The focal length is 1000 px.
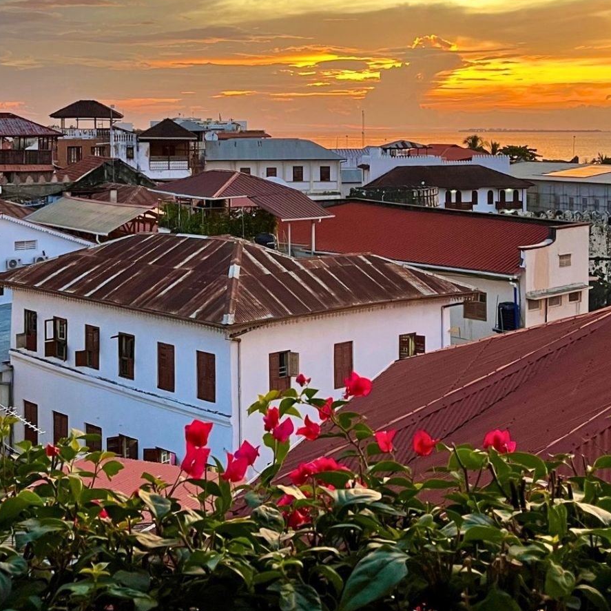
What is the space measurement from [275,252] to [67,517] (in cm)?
2477

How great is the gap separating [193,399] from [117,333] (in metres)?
3.49

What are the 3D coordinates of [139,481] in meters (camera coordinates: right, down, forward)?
(-1.98, 2.10, 12.00)

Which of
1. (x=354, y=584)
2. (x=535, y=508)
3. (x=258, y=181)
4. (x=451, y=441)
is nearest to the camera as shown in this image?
(x=354, y=584)

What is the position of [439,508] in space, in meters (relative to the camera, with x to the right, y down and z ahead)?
(0.41, 0.62, 3.07)

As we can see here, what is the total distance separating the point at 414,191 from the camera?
183ft

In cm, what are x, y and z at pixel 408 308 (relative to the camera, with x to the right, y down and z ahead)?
(281, 7, 2742)

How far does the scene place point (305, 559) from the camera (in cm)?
293

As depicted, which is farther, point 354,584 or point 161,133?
point 161,133

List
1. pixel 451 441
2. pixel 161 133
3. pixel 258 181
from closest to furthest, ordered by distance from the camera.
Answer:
pixel 451 441
pixel 258 181
pixel 161 133

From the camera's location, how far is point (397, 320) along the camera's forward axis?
89.5 ft

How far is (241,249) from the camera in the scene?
87.5 feet

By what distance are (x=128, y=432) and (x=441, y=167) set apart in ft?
147

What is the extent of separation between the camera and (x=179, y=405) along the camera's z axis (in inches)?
973

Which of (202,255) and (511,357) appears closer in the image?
(511,357)

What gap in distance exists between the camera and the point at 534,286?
115 feet

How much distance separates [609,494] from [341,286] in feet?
77.1

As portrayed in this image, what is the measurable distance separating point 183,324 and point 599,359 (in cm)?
1746

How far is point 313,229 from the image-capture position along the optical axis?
3695 cm

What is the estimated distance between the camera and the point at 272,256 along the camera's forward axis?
27.2 meters

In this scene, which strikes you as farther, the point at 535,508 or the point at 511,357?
the point at 511,357

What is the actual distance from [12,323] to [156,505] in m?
28.9

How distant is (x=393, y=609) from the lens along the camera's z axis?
2.85 m
